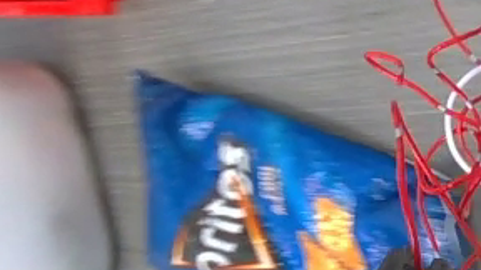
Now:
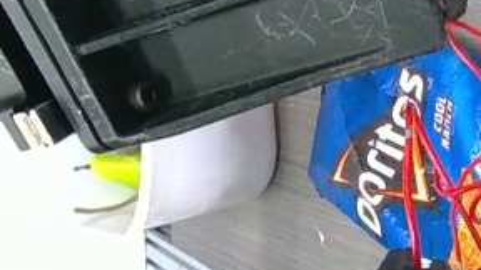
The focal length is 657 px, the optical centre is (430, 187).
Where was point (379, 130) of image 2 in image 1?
[210, 208]
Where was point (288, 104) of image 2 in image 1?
[115, 190]
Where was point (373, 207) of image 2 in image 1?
out of view
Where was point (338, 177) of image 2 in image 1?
[178, 260]
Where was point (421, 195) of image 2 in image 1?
[265, 264]
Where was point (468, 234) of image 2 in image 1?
out of view
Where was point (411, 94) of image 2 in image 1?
[236, 166]
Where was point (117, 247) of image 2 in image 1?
out of view
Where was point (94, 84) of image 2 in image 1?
out of view
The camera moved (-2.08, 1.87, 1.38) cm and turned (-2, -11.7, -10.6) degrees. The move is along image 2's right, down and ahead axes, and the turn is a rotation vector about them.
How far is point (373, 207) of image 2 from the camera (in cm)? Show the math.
Same point in image 1: out of view, so can't triangulate
Depth by eye ≈ 47.8 cm
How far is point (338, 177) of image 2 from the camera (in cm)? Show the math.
Same point in image 1: (178, 260)
Lens distortion: small
Corrected for the turn = (178, 260) rotated by (2, 11.7, 10.6) degrees = (316, 201)
Parallax in y = 201 - 177 = 24 px
Pixels from centre = 201 - 187 = 14 px
Depth = (focal length · move down - pixels from centre · move ahead) / parallax = (657 · 1.87 - 14 · 1.38) / 24 = (1228.59 - 19.32) / 24 = 1209.27 / 24 = 50.4 cm
